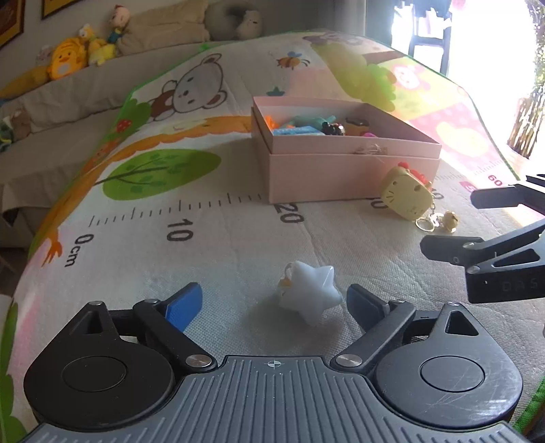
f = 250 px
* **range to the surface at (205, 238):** 0.205 m
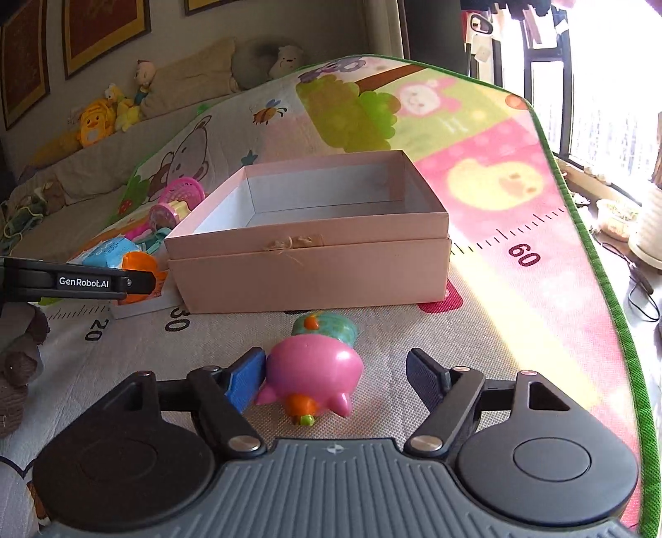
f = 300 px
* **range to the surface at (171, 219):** 0.328 m
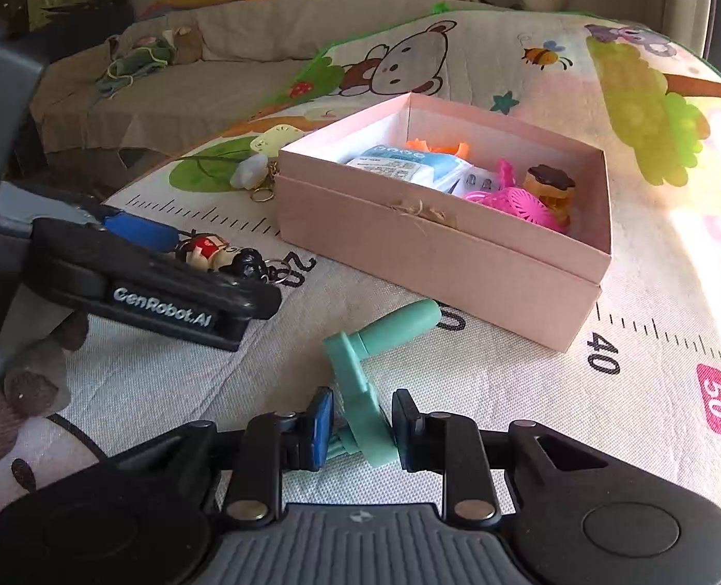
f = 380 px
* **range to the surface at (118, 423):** 0.155 m
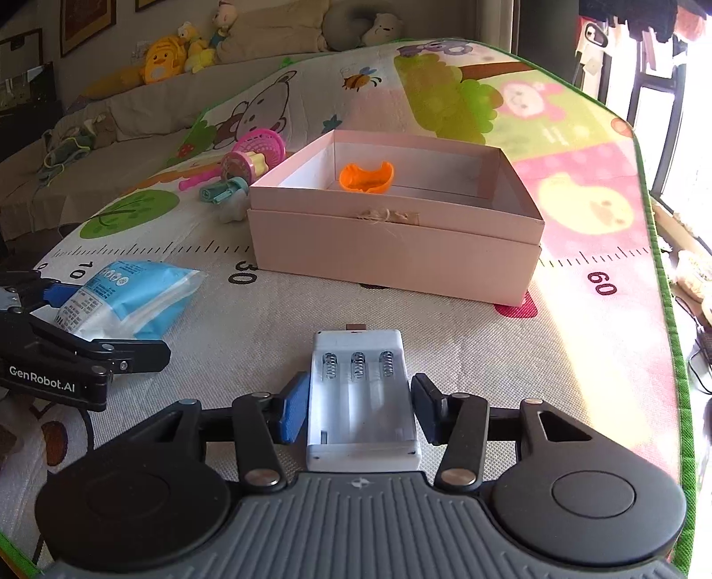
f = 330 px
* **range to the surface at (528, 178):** 0.361 m
